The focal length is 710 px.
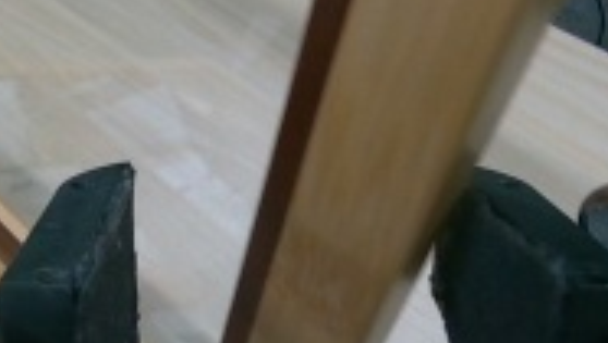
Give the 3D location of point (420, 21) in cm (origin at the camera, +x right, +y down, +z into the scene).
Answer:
(1.0, -1.4, 6.6)

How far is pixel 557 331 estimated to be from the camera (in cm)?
7.2

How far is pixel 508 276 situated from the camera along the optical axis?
80mm

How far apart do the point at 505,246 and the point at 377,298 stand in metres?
0.015

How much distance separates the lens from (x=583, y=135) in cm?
33.2

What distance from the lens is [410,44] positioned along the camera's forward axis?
2.64 inches

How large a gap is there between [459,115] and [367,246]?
19 millimetres

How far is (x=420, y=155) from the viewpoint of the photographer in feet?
0.236

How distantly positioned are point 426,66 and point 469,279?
3.0 centimetres

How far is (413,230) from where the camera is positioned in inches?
3.03

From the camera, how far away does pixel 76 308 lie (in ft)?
0.222

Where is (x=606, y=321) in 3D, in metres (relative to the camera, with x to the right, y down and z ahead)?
(0.029, 0.015, 0.072)

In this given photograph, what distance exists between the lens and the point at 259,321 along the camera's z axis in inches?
4.68

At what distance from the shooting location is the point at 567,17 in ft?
4.252

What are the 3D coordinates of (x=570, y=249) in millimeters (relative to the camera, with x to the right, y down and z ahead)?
(27, 8, 77)
